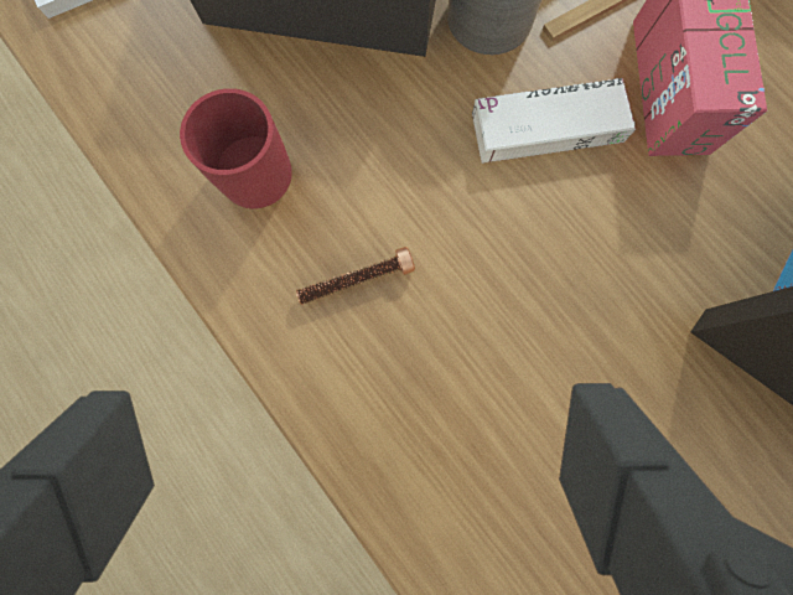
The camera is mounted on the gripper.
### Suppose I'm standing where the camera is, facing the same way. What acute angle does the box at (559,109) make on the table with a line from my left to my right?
9 degrees

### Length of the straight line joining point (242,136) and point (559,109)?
15.4 cm

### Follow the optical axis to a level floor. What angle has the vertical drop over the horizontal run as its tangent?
79 degrees

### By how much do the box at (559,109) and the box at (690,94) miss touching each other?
1.1 cm

